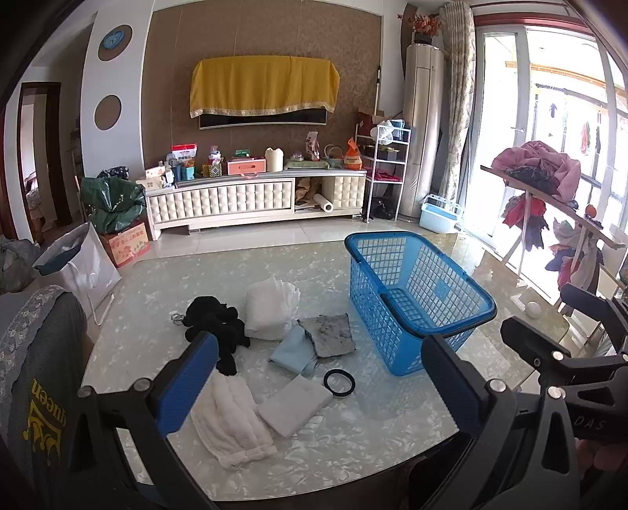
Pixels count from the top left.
The range from the camera to the counter seen at (x=353, y=443) is 24.0 cm.
The z-distance from the camera to the TV cabinet seen at (x=220, y=200) is 155.8 cm.
Between the point at (x=368, y=180) and the point at (x=450, y=445), the more distant from the lens is the point at (x=368, y=180).
In this image, the depth of the point at (x=369, y=268) is roughly 35.9 cm.
